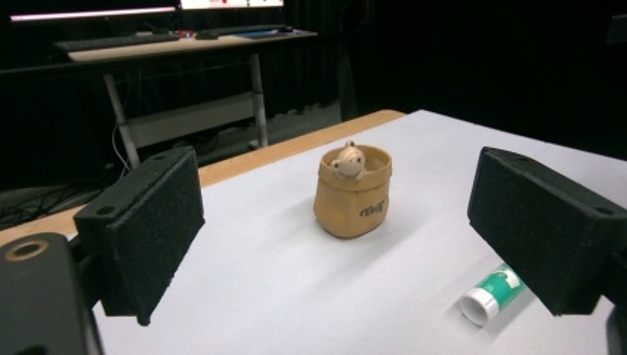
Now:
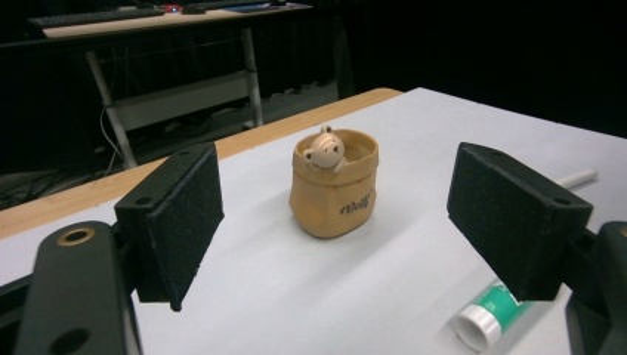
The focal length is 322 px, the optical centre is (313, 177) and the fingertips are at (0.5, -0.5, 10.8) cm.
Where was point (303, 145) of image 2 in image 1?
[328, 157]
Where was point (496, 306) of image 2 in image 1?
[494, 288]
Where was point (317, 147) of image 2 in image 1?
[342, 158]
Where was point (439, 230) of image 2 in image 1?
[446, 231]
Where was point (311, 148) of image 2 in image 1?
[338, 159]
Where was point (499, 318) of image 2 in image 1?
[496, 298]
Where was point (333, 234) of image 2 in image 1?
[353, 234]
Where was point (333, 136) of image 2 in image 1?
[356, 149]
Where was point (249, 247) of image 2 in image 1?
[278, 246]
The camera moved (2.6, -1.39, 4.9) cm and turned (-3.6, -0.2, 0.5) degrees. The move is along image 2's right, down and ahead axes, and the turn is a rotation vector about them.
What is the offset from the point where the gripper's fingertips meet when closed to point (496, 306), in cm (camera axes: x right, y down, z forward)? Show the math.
Match in image 1: (494, 288)
Lens distortion: small
Corrected for the turn = (494, 288) rotated by (3.6, 0.2, -0.5) degrees = (493, 264)
Parallax in y = 264 - 306 = -42 px
Pixels from centre = 264 - 177 = 87 px
Depth = (focal length * move down - pixels from centre * move ahead) / parallax = (322 * (-1.39) - 87 * 4.9) / (-42) = (-447.58 - 426.3) / (-42) = -873.88 / (-42) = 20.8 cm
Right of the camera = (x - centre x) * depth / focal length = (496 - 313) * 20.8 / 322 = 11.8 cm
Down from the camera = (y - centre y) * depth / focal length = (306 - 177) * 20.8 / 322 = 8.3 cm
Offset = (right, down, depth) - fingertips = (11.8, 8.3, 20.8) - (0.5, -0.5, 10.8) = (11.3, 8.8, 10.0) cm
Between the fingers? no
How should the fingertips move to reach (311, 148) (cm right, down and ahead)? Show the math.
Match in image 1: (338, 159)
Lens distortion: small
Corrected for the turn = (338, 159) rotated by (3.6, 0.2, -0.5) degrees = (339, 138)
Parallax in x = 339 - 311 = 28 px
Pixels from centre = 339 - 313 = 26 px
Depth = (focal length * move right - pixels from centre * move ahead) / parallax = (322 * 2.6 - 26 * 4.9) / 28 = (837.2 - 127.4) / 28 = 709.8 / 28 = 25.3 cm
Right of the camera = (x - centre x) * depth / focal length = (311 - 313) * 25.3 / 322 = -0.2 cm
Down from the camera = (y - centre y) * depth / focal length = (148 - 177) * 25.3 / 322 = -2.3 cm
Offset = (right, down, depth) - fingertips = (-0.2, -2.3, 25.3) - (0.5, -0.5, 10.8) = (-0.7, -1.8, 14.5) cm
Between the fingers? no
